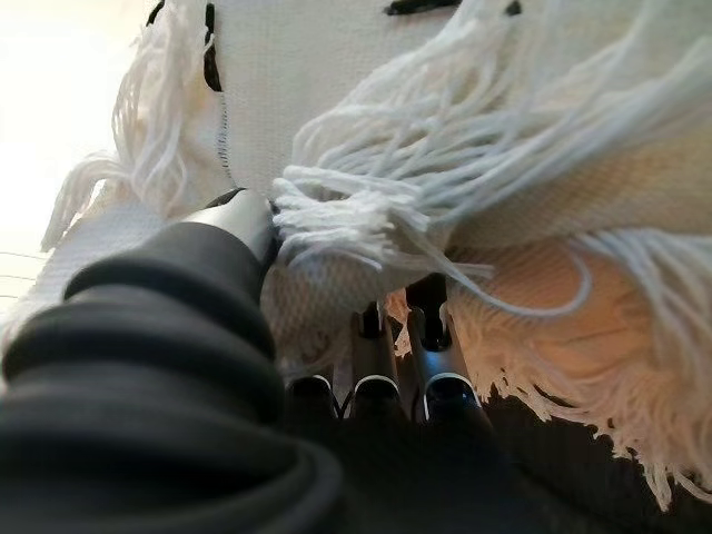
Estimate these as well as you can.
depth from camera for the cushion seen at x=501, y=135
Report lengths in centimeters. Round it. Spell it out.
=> nine centimetres
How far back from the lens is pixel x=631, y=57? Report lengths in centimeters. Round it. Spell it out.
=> eight centimetres
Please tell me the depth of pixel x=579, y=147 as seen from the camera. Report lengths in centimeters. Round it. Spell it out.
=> eight centimetres
